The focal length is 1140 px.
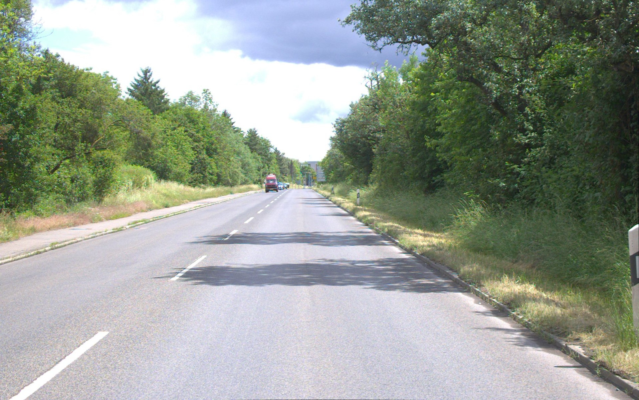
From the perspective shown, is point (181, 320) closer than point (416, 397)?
No

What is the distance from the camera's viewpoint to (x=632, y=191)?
19168 mm

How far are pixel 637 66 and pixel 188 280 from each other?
7541mm

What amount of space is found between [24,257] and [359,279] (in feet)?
34.7

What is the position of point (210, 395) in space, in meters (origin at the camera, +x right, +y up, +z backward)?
(-0.77, -1.43, -8.22)

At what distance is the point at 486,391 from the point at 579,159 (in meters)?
19.2

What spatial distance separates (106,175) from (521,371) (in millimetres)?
49463

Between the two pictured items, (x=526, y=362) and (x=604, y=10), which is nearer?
(x=526, y=362)

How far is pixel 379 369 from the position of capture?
9343 mm

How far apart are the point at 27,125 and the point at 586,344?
32693 mm

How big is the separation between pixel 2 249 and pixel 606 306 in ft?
60.2

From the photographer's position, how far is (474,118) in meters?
41.0

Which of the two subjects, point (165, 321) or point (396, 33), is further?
point (396, 33)

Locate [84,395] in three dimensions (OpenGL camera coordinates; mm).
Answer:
(-1643, -1399, -8054)

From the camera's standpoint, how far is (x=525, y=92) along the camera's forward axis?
29.7 meters

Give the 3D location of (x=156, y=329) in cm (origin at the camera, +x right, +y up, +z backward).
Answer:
(-165, -136, -1166)

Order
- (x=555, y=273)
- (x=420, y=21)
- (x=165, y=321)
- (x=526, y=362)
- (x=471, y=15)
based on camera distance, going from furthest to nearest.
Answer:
(x=420, y=21), (x=471, y=15), (x=555, y=273), (x=165, y=321), (x=526, y=362)

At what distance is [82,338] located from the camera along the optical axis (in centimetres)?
1111

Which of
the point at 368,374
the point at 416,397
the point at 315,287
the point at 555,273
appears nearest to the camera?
the point at 416,397

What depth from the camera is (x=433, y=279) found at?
698 inches

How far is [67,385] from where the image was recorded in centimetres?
849

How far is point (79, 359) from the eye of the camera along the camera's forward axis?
9.70 m

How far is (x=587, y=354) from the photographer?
9.64m
